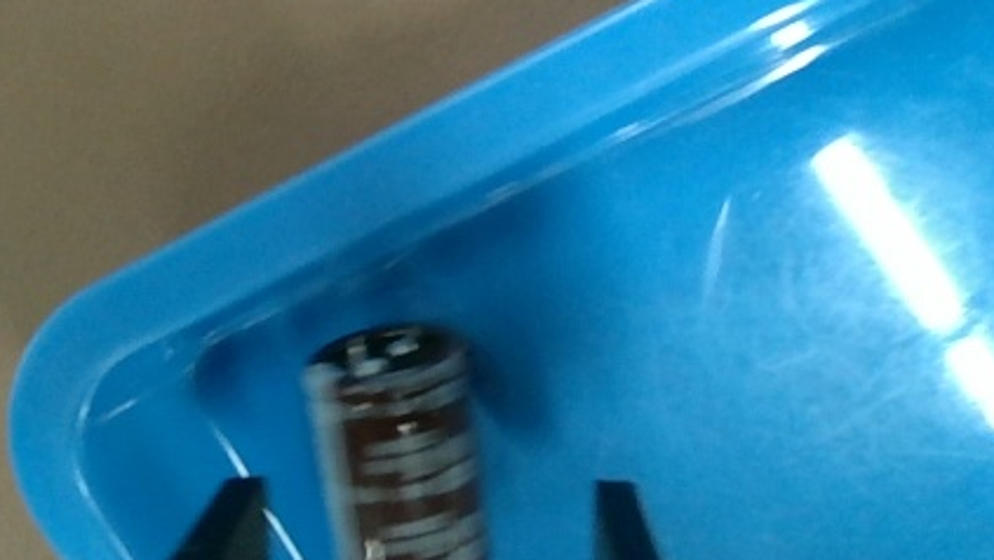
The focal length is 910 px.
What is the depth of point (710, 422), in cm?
18.0
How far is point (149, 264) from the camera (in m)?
0.15
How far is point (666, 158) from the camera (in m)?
0.17
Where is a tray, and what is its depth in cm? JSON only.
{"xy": [835, 248], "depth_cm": 16.9}
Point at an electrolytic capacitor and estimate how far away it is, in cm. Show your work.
Location: (386, 389)
Endpoints: (322, 476), (476, 460)
Span in pixels = sqrt((476 - 322)^2 + (476 - 460)^2) = 155 px
Real span: about 2.9 cm
Distance = focal length * real span / span in pixels = 910 * 2.9 / 155 = 17.0 cm
